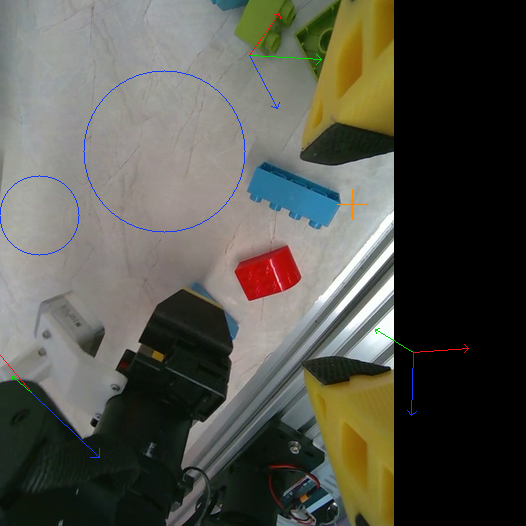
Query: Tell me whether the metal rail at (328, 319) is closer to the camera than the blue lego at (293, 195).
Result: No.
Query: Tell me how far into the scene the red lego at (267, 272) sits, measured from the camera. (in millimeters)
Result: Approximately 270 millimeters.
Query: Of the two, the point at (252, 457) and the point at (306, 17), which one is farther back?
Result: The point at (252, 457).
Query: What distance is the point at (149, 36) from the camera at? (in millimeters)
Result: Approximately 245 millimeters.
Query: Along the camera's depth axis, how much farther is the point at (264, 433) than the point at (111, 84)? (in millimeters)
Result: Approximately 92 millimeters.
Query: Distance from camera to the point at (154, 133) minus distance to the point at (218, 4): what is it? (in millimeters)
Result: Approximately 61 millimeters.
